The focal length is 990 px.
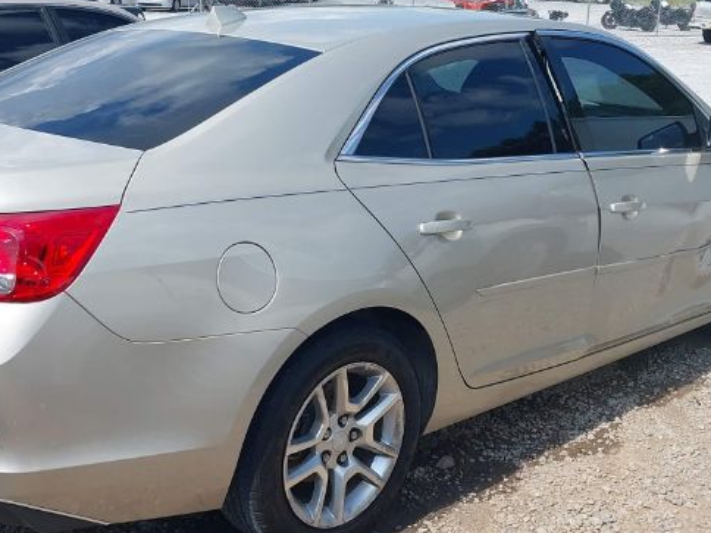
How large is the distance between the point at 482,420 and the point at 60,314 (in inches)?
88.2

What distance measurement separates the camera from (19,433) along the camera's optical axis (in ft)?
7.80

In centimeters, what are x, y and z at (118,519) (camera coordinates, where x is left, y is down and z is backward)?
(65, 69, -263)

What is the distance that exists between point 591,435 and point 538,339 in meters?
0.64

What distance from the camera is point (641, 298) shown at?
409 centimetres

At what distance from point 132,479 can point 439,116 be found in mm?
1595

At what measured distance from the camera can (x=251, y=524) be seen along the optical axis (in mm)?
2854

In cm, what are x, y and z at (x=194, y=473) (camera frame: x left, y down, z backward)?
(44, 57, -267)

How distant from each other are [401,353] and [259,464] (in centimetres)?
61

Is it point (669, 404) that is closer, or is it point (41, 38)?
point (669, 404)

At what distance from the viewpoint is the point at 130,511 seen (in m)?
2.64

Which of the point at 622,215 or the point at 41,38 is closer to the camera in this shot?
the point at 622,215

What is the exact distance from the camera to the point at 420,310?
3.11m

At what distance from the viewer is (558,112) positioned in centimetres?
379

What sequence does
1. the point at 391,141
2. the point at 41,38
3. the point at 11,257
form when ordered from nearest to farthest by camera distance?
1. the point at 11,257
2. the point at 391,141
3. the point at 41,38

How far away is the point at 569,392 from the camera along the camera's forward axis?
447 centimetres

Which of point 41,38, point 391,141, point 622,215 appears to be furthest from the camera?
point 41,38

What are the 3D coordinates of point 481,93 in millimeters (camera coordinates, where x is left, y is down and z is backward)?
(-445, -618, -3570)

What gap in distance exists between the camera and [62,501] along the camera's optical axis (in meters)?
2.49

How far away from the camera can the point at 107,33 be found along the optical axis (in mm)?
3911

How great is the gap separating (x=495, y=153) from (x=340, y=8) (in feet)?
3.34

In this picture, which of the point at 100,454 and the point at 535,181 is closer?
the point at 100,454

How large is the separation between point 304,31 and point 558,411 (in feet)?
6.40
